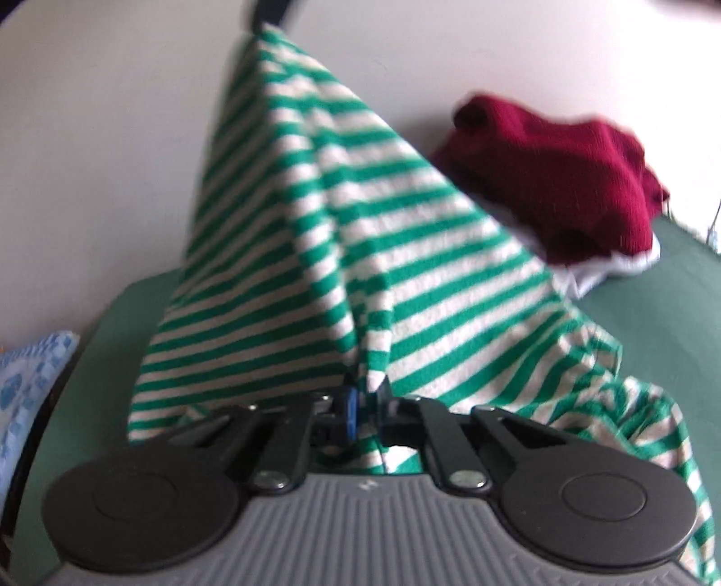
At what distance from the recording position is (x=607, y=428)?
0.389 ft

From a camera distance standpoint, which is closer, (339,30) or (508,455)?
(508,455)

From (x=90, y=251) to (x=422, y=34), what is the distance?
1.807 ft

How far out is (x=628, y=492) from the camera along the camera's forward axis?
4.5cm

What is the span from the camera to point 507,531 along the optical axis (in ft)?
0.15

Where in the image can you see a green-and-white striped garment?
[342, 235]

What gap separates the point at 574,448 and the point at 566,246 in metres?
0.23

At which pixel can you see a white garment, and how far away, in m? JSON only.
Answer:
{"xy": [599, 270], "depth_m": 0.238}

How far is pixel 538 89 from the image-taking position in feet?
1.11

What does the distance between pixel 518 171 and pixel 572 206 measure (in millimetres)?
54

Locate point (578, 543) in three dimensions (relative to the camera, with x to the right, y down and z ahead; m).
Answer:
(0.034, 0.040, 0.037)

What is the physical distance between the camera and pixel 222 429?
82 millimetres

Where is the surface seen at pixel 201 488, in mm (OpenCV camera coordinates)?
(-33, 36, 53)

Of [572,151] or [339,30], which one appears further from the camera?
[339,30]

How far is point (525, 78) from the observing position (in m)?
0.33

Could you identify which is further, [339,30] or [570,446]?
[339,30]

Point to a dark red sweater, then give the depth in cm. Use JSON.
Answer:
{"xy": [563, 180], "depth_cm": 22.4}

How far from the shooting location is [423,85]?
334 mm

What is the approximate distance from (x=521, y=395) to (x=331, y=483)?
5.27 inches

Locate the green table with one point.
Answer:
(666, 325)

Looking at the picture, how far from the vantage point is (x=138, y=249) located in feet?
1.32
